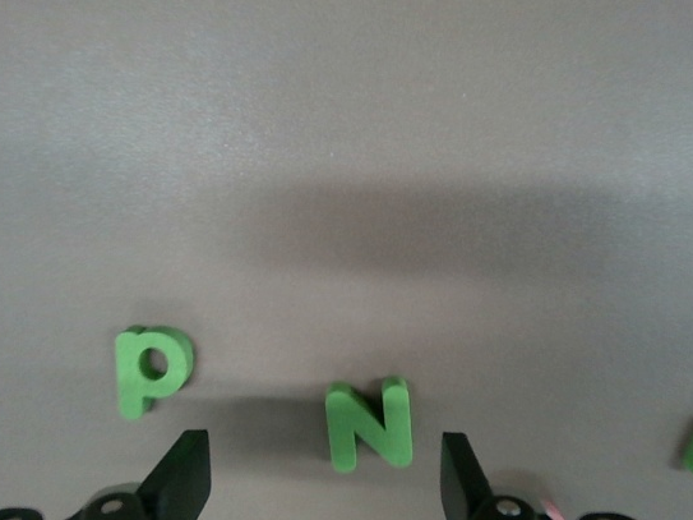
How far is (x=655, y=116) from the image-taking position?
165mm

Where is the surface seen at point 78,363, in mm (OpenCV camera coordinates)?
(-96, 37, 177)

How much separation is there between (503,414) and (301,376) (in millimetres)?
77

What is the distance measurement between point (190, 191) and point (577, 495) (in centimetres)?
18.4

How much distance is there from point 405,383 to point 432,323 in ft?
0.078

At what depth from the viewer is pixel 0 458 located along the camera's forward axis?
7.16 inches

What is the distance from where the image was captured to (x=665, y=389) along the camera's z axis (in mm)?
181

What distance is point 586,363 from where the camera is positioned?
0.179 metres

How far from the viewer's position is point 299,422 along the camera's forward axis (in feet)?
0.595

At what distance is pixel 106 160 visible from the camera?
0.165 m

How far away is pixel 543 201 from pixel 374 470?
0.116 metres

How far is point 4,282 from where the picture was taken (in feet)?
0.563

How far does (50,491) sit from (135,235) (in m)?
0.105

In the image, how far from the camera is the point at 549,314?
17.6 centimetres

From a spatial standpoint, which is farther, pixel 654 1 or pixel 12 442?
pixel 12 442

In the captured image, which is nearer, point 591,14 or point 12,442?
point 591,14

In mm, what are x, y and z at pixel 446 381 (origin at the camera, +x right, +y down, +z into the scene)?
(37, 45, 179)

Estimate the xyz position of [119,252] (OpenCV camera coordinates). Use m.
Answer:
(-0.078, -0.002, 0.170)

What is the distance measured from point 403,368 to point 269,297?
5.5 cm

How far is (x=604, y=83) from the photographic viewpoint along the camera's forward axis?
0.163 metres
